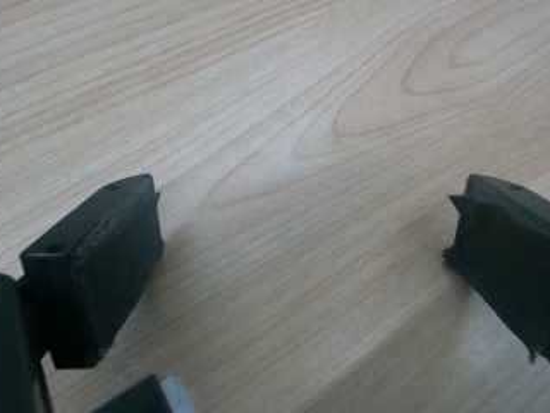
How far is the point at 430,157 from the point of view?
11.2 centimetres

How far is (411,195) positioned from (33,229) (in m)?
0.11

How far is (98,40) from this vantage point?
0.442 ft

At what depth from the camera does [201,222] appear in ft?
0.34

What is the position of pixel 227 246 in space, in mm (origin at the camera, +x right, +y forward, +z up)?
(-13, 102, -11)

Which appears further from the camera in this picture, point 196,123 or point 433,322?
point 196,123

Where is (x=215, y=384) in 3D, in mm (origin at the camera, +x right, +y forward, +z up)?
(-14, 89, -42)

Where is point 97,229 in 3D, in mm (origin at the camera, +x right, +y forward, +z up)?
(-33, 70, -4)

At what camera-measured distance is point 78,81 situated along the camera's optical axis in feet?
0.42

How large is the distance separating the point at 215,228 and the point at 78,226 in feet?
0.13

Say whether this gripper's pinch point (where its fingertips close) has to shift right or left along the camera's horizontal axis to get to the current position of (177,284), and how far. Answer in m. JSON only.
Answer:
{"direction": "left", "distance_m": 0.038}

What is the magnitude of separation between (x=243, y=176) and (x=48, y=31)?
0.09 meters

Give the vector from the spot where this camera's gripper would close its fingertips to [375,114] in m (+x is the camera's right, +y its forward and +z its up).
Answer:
(0.020, 0.007, 0.032)

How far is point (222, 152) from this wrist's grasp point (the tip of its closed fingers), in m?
0.03

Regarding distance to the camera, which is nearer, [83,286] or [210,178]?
[83,286]

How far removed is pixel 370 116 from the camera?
0.389 ft

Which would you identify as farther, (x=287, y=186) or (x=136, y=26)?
(x=136, y=26)

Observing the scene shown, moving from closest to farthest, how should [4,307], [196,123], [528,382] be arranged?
1. [4,307]
2. [528,382]
3. [196,123]

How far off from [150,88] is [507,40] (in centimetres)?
12.7

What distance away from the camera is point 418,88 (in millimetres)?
123

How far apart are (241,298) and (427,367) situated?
0.05m

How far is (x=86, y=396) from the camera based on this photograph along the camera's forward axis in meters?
0.09

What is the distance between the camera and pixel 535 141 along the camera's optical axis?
114 mm

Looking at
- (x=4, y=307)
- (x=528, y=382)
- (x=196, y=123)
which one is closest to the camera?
(x=4, y=307)

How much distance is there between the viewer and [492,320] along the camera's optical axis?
3.67 inches

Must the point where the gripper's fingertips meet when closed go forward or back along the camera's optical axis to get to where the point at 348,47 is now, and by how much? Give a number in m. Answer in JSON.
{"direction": "forward", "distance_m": 0.020}

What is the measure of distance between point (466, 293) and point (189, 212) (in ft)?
0.26
